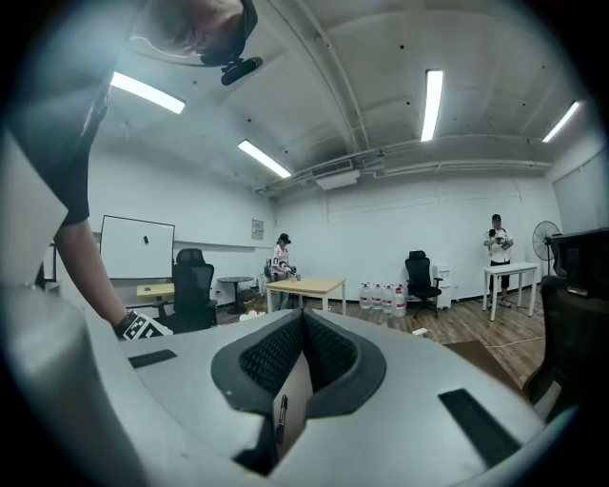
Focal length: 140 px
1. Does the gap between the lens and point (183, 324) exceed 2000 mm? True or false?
False
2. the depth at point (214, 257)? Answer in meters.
2.82 m
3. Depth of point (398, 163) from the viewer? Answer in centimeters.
265 cm
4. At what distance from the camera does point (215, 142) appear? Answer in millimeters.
2224 mm
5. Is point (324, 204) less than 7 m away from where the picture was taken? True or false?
True
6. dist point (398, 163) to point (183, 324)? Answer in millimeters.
4460 mm
